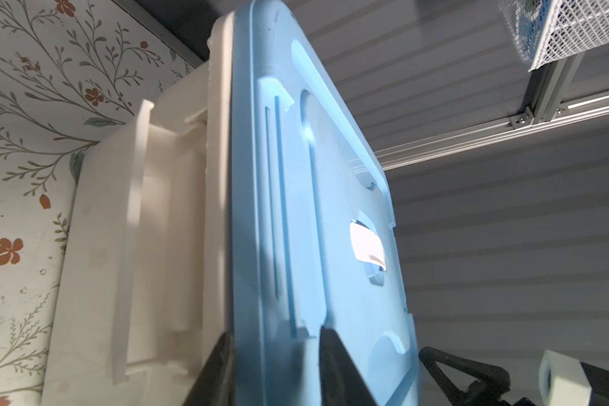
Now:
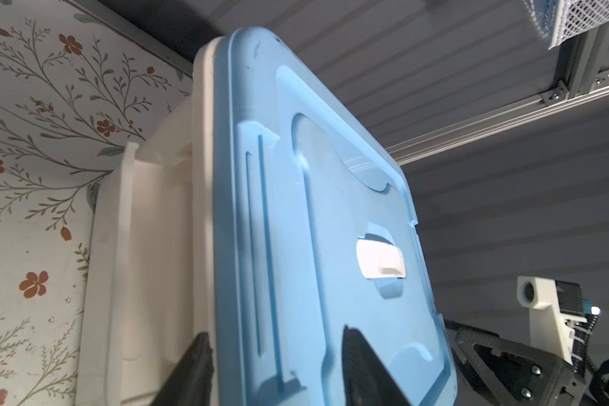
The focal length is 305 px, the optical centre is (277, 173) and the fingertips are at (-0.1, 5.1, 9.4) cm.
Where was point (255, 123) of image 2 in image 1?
[275, 81]
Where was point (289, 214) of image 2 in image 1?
[299, 177]
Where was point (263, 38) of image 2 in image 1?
[281, 8]
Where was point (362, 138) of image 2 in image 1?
[354, 132]
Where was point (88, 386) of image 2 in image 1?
[59, 364]
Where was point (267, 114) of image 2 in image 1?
[284, 78]
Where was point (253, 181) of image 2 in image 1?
[271, 135]
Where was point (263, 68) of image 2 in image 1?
[281, 35]
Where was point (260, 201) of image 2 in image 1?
[276, 156]
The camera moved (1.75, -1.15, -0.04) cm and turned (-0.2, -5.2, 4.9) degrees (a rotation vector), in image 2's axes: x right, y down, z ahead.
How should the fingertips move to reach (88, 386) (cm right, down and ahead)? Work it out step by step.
Same point in image 1: (59, 364)
Lens distortion: small
With the camera's turn undone = (59, 364) rotated by (0.2, 5.2, -4.9) degrees = (114, 368)
Shift in x = 114 - 88 = 26 px
Pixels from centre = 114 - 277 = -163 px
Depth = (focal length * move right - pixels from centre * move ahead) / shift = (305 * 1.75 - (-163) * (-0.04)) / 26 = (533.75 - 6.52) / 26 = 527.23 / 26 = 20.3 cm
Right of the camera ~ -12.6 cm
Down from the camera ~ 13.3 cm
From the fingertips = (right, down, depth) - fingertips = (-12.6, 13.3, 20.3) - (-0.1, 5.1, 9.4) = (-12.5, 8.2, 10.9) cm
Between the fingers? no
